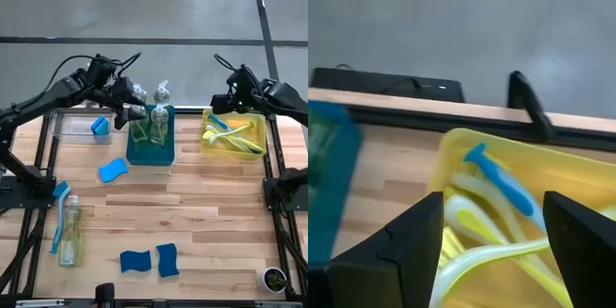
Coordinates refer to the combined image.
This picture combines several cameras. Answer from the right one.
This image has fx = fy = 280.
The TCP must translate sideways to align with the blue brush at (501, 186), by 0.8 inches to the right.
In the gripper's forward direction, the gap from the tips to the blue brush at (501, 186) measures 6.6 inches.
